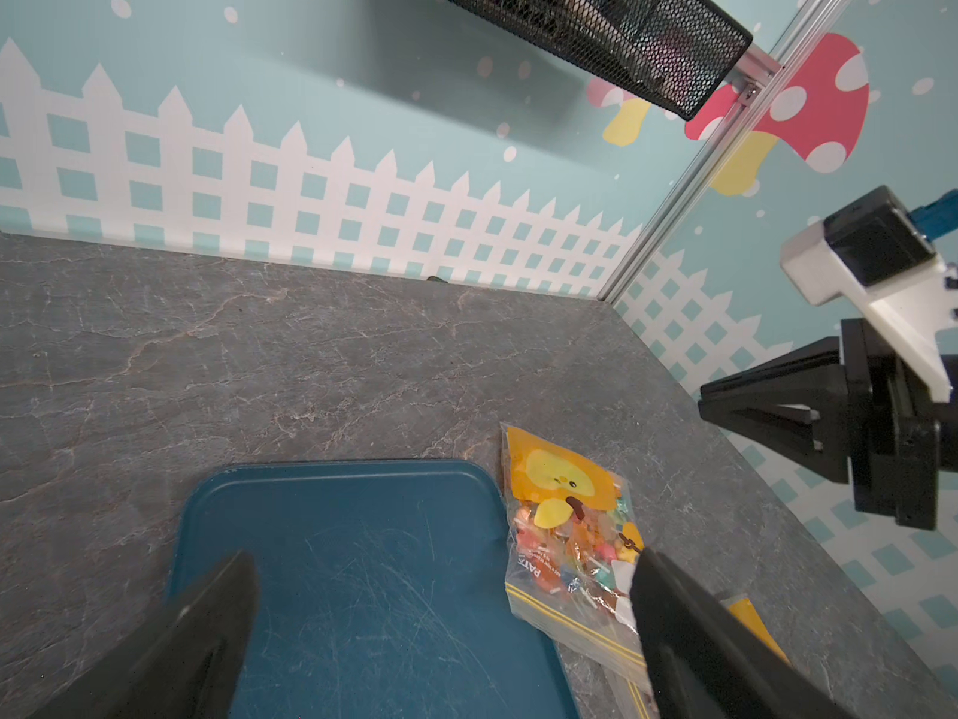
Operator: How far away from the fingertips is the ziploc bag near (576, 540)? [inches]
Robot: Approximately 13.1 inches.
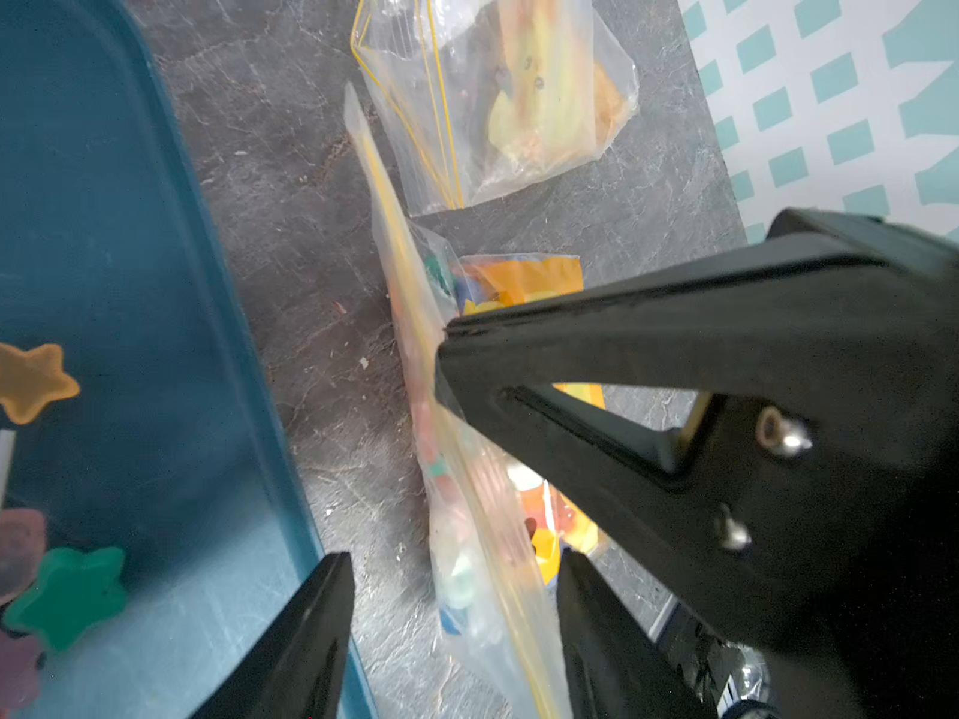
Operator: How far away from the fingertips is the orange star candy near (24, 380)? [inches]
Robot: Approximately 5.0 inches.
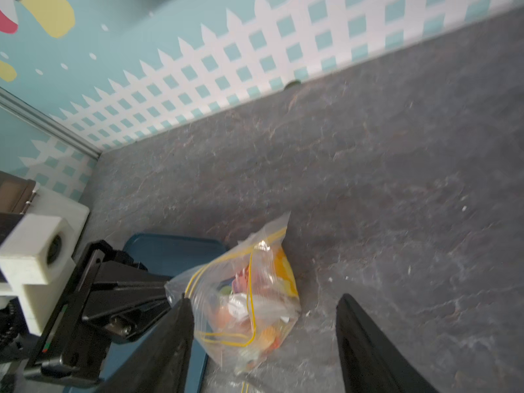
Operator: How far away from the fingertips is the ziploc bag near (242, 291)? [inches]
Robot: Approximately 3.4 inches.
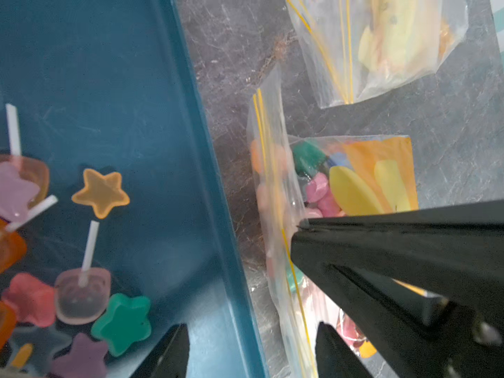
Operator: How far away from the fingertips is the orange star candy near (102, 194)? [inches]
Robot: Approximately 4.0 inches.
